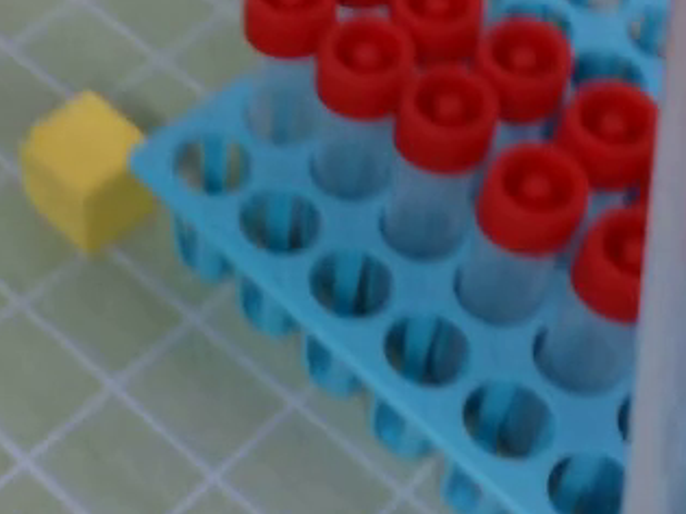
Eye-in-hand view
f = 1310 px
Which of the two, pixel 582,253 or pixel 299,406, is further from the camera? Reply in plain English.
Pixel 299,406 is the more distant one.
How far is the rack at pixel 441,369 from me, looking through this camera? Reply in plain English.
The camera is 406 mm from the rack at pixel 441,369.
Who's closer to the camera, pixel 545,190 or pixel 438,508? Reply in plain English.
pixel 545,190
